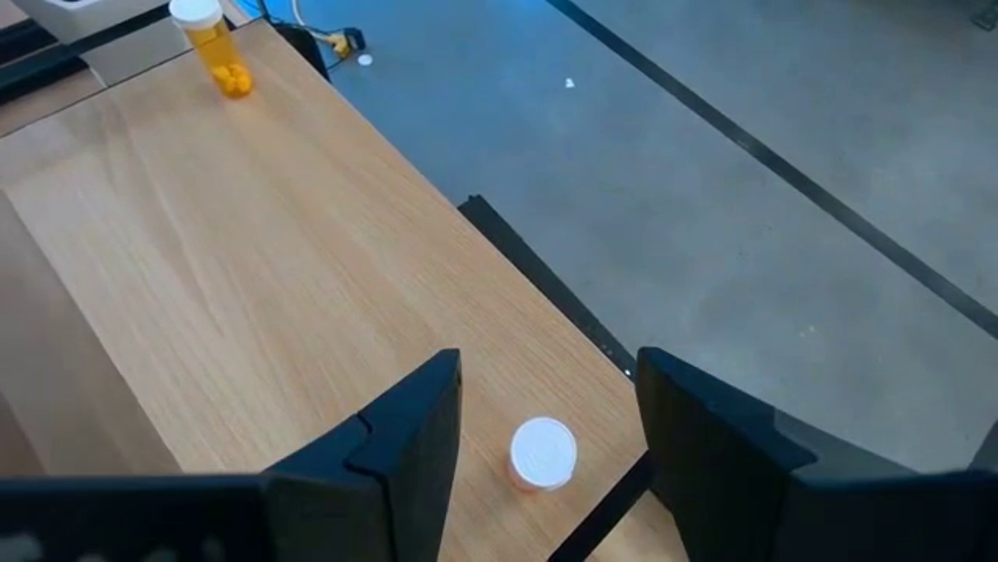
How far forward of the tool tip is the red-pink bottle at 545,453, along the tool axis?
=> 0.065 meters.
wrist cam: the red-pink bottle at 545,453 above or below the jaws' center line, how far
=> Down 0.076 meters.
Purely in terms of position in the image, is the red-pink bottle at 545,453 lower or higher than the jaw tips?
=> Lower.
